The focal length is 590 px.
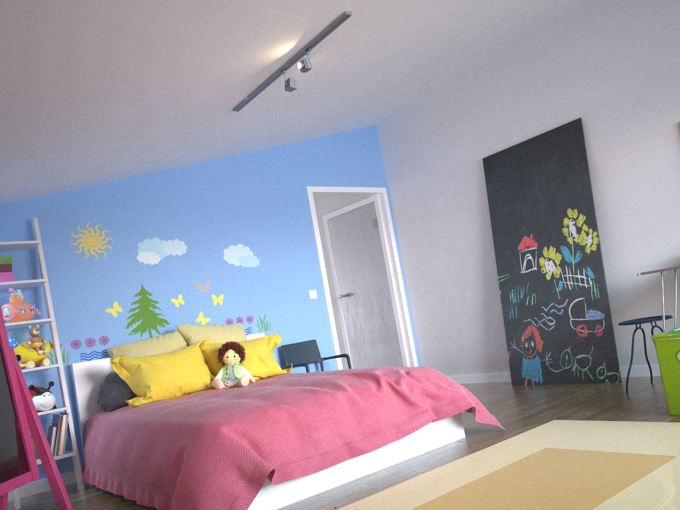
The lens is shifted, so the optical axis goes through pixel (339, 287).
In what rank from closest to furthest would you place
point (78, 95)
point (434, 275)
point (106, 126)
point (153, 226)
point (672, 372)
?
point (78, 95) < point (672, 372) < point (106, 126) < point (153, 226) < point (434, 275)

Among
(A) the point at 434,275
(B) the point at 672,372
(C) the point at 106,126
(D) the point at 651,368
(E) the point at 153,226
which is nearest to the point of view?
(B) the point at 672,372

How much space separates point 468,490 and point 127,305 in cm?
306

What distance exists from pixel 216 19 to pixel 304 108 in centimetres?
207

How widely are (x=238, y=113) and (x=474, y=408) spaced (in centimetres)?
243

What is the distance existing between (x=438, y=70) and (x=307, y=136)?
55.0 inches

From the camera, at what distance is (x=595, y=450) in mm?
2612

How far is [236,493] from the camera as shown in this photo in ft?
7.72

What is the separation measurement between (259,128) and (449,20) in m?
1.67

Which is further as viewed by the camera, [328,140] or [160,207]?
[328,140]

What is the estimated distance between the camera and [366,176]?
20.2ft

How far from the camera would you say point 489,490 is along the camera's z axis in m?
2.31

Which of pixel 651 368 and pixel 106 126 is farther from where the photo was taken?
pixel 651 368

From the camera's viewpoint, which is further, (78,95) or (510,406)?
(510,406)

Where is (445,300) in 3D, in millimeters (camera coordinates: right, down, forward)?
(1042, 130, 5820)

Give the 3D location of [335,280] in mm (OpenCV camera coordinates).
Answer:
(-58, -80, 6894)

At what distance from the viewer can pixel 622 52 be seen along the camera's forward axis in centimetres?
426

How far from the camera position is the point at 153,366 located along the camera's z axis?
387cm

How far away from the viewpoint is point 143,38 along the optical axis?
7.79 ft

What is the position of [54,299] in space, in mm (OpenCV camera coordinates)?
(-2015, 88, 4153)

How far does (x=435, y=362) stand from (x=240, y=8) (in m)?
4.28

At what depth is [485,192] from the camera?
5320 millimetres

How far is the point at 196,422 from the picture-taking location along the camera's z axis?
2657mm
